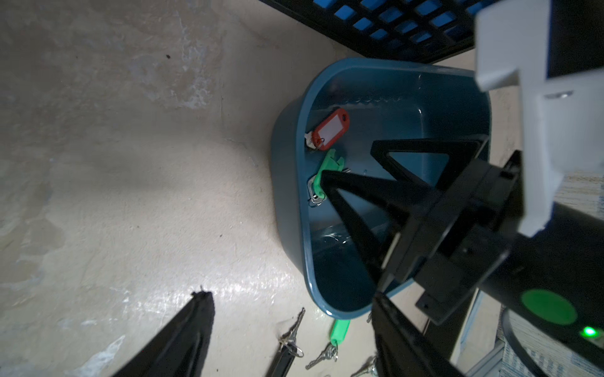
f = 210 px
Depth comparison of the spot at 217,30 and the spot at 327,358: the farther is the spot at 327,358.
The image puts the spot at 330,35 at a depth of 7 inches.
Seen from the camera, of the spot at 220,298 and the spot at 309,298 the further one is the spot at 309,298.
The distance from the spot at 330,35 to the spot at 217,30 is 4 inches.
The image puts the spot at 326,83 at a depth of 5 inches.
